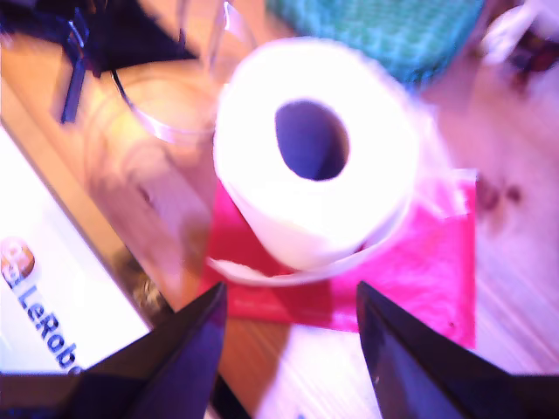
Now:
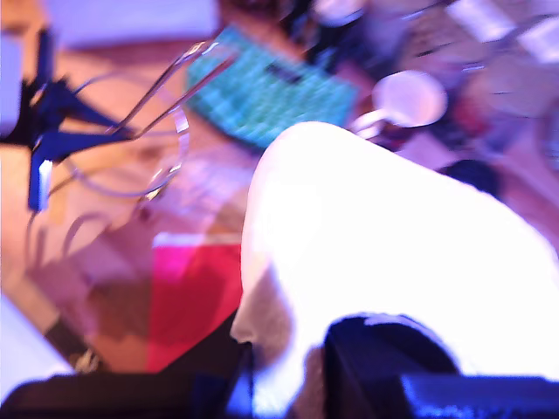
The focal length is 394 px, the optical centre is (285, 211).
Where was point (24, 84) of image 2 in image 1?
out of view
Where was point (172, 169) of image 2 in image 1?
hidden
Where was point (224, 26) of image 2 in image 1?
out of view
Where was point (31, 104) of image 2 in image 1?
out of view
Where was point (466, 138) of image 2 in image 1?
out of view
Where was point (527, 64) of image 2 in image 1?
out of view
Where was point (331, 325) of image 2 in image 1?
moved
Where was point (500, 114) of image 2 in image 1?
out of view
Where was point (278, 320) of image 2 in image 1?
moved
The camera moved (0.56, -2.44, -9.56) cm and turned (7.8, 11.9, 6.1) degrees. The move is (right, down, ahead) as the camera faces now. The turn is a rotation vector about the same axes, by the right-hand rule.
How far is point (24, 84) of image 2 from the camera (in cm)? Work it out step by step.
Match in image 1: out of view, so can't triangulate
Depth by eye ≈ 34.3 cm
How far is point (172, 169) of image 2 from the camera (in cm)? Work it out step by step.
Match in image 1: hidden, so can't triangulate
Depth by eye ≈ 52.2 cm
